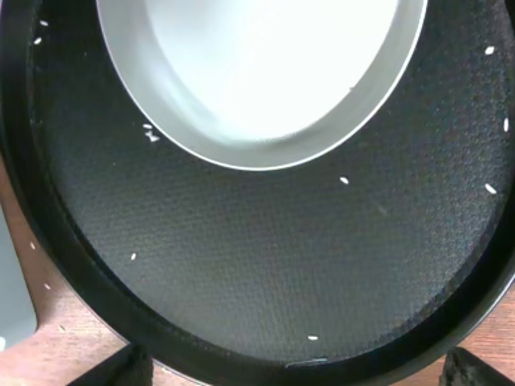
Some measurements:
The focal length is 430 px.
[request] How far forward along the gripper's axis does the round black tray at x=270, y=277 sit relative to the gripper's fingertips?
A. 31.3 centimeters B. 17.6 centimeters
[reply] B
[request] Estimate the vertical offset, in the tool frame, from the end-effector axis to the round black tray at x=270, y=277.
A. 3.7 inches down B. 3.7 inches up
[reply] A
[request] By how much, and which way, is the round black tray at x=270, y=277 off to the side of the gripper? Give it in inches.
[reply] 0.7 inches left
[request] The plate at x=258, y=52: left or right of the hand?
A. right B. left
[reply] B
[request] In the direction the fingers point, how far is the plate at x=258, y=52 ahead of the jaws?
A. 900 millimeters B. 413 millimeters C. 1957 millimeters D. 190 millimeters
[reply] D
